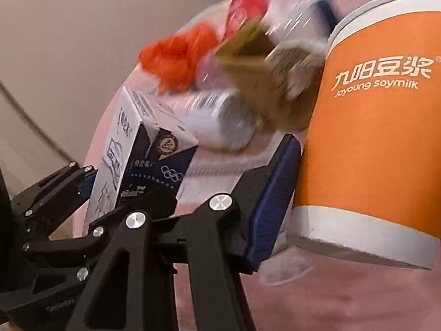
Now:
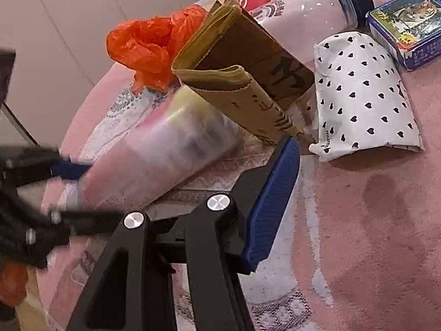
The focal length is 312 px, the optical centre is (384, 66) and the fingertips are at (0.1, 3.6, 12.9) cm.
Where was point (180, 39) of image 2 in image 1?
[194, 53]
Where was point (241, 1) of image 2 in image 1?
[239, 20]
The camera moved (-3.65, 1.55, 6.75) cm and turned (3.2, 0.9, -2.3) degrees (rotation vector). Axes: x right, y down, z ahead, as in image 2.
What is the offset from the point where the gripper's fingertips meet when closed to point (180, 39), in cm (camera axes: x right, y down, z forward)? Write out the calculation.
Match in image 1: (194, 53)
Lens distortion: large, but it has little effect on this depth
Corrected for the turn = (194, 53) rotated by (-3.2, -0.9, 2.3) degrees = (188, 63)
Disparity in y = 63 - 39 = 24 px
Pixels from centre = 63 - 66 = -3 px
Depth = (focal length · move down - pixels from centre · move ahead) / disparity = (312 · 1.55 - (-3) · 6.75) / 24 = (483.6 - (-20.25)) / 24 = 503.85 / 24 = 21.0 cm
Right of the camera ≈ -16.3 cm
Down from the camera ≈ -2.2 cm
Offset = (right, down, depth) - fingertips = (-16.3, -2.2, 21.0) - (0.1, 3.6, 12.9) = (-16.4, -5.8, 8.1) cm
Would the fingertips close on that exact spot? no
